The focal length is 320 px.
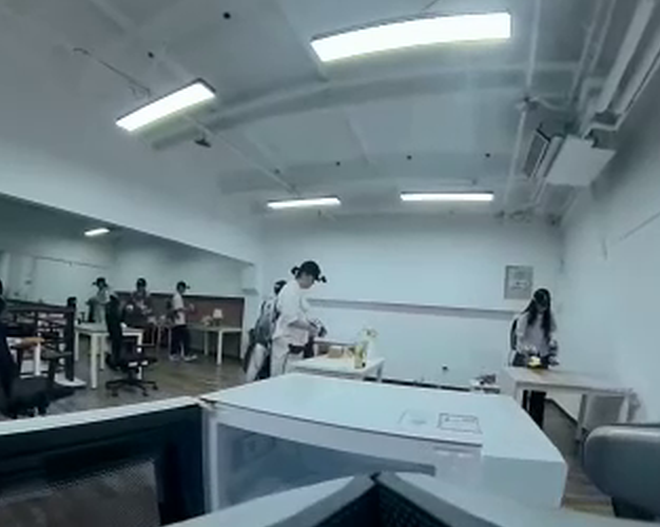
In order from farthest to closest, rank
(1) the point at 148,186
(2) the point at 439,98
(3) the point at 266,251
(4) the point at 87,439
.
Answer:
(3) the point at 266,251
(1) the point at 148,186
(2) the point at 439,98
(4) the point at 87,439

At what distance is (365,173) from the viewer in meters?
4.883

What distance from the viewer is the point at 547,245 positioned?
14.863 ft

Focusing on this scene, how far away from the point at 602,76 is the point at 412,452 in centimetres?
300.8

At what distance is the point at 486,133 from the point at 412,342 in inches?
126.58

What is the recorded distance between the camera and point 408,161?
4382mm

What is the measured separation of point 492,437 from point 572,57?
3.209 m

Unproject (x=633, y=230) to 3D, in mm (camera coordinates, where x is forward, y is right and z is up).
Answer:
(2239, 2764, 434)

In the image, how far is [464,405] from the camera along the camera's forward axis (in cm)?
40.9

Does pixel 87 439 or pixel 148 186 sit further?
pixel 148 186

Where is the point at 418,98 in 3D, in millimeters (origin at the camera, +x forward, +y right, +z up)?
(3144, 877, 1745)

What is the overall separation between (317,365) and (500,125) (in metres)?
3.212

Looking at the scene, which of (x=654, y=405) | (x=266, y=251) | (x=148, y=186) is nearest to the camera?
(x=654, y=405)

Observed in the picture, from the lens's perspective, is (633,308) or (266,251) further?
(266,251)

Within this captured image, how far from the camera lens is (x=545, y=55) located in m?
2.174

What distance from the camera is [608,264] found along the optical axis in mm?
2711

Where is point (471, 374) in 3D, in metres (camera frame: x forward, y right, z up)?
(4.460, 2.213, -1.692)

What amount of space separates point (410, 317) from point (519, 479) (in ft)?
16.269

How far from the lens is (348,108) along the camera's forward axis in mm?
3455

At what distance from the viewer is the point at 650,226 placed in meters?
1.955

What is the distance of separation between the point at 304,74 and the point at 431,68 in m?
1.279

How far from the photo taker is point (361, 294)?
535.2 cm

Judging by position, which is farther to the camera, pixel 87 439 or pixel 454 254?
pixel 454 254
